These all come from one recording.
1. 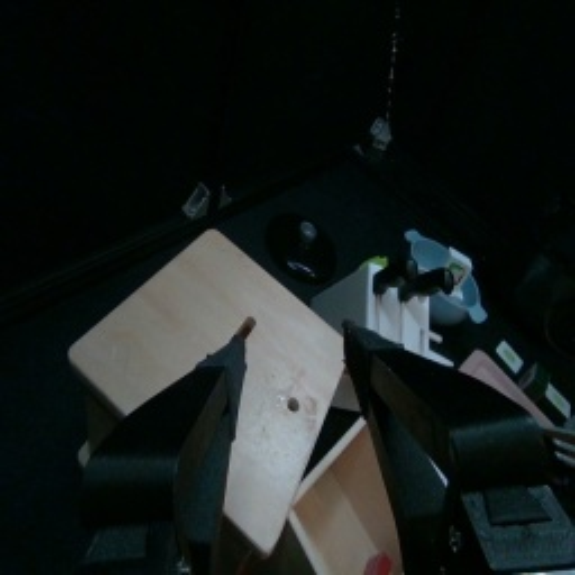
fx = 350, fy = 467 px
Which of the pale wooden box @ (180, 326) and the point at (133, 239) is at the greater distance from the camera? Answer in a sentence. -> Comparing how far the pale wooden box @ (180, 326) and the point at (133, 239) are from the camera, the farther is the point at (133, 239).
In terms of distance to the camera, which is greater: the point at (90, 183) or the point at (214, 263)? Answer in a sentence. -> In terms of distance to the camera, between the point at (90, 183) and the point at (214, 263) the larger belongs to the point at (90, 183).
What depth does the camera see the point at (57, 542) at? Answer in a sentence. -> Measured from the camera, the point at (57, 542) is 0.240 m away.
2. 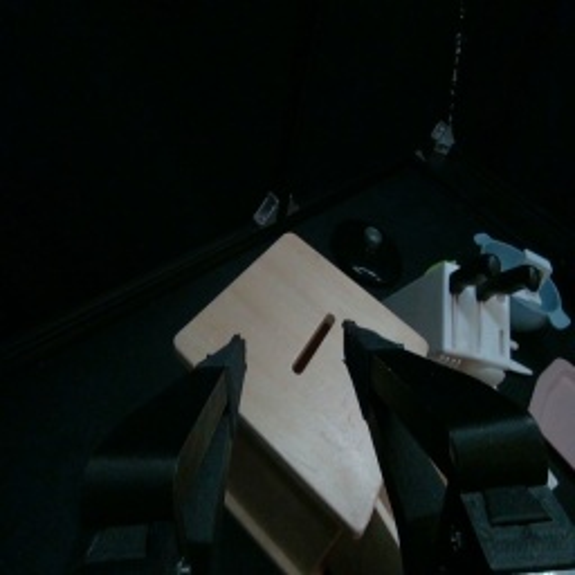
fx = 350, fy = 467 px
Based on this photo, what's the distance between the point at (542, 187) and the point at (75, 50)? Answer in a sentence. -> The actual distance between the point at (542, 187) and the point at (75, 50) is close to 0.806 m.
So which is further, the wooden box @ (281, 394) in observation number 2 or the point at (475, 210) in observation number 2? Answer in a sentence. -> Of the pair the wooden box @ (281, 394) in observation number 2 and the point at (475, 210) in observation number 2, the one farther out is the point at (475, 210) in observation number 2.
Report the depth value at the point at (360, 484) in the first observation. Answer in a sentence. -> The distance between the camera and the point at (360, 484) in the first observation comes out to 0.292 m.
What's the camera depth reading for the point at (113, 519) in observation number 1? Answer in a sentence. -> The z-distance from the camera to the point at (113, 519) in observation number 1 is 0.070 m.
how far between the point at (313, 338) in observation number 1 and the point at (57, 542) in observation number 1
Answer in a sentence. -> The 3D distance between the point at (313, 338) in observation number 1 and the point at (57, 542) in observation number 1 comes to 0.207 m.
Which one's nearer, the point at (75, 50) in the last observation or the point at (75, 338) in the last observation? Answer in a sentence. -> Between the point at (75, 50) in the last observation and the point at (75, 338) in the last observation, the one that comes first in depth is the point at (75, 50) in the last observation.
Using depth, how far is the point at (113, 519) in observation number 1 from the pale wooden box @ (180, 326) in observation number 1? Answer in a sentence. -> The pale wooden box @ (180, 326) in observation number 1 lies at a distance from the point at (113, 519) in observation number 1 of about 0.169 m.
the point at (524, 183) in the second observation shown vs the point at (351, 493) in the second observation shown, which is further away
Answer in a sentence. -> Comparing the point at (524, 183) in the second observation shown with the point at (351, 493) in the second observation shown, the object at greater depth is the point at (524, 183) in the second observation shown.
